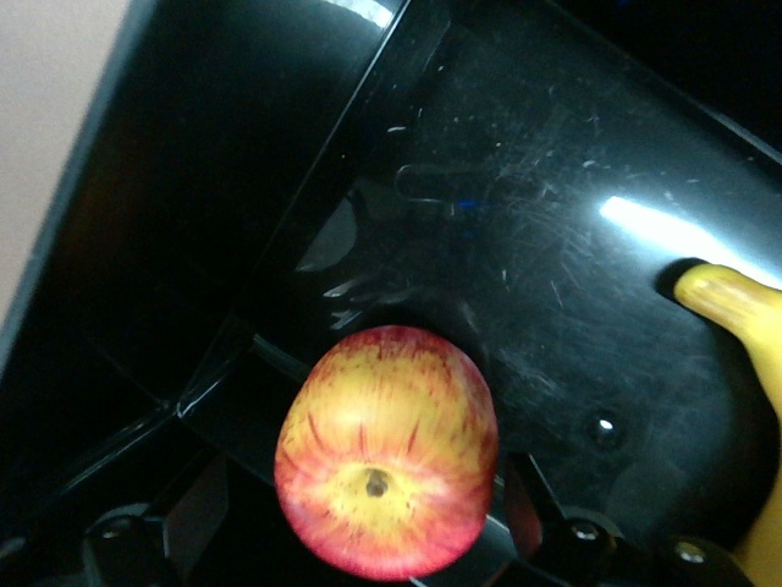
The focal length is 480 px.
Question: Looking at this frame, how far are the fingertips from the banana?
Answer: 13 cm

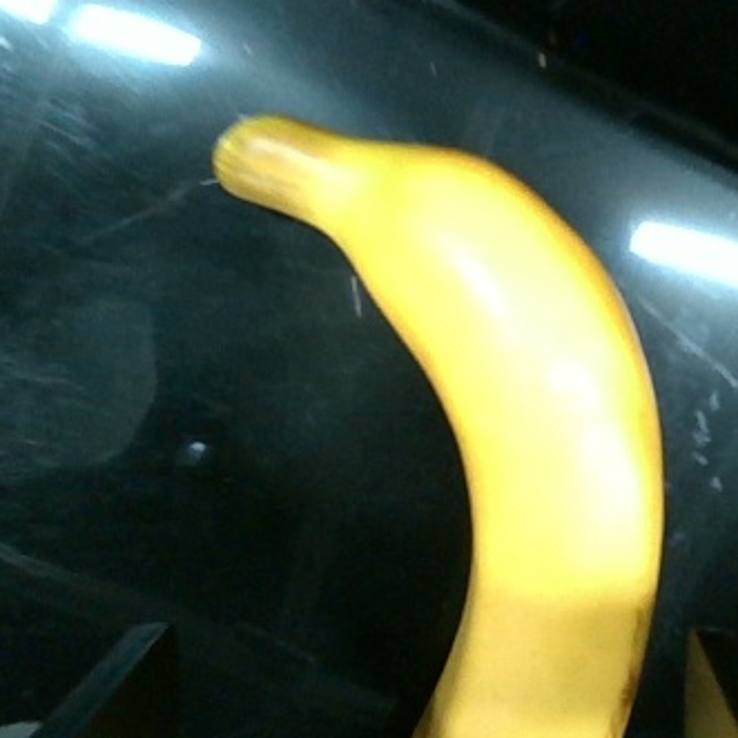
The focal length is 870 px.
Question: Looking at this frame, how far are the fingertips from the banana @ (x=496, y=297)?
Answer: 8 cm

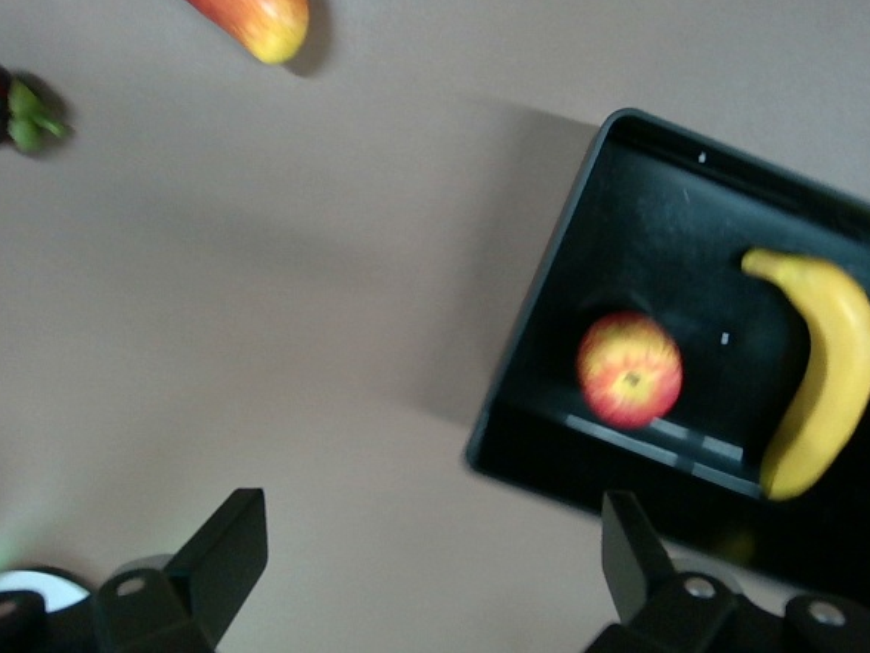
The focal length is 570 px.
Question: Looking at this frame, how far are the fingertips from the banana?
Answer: 34 cm

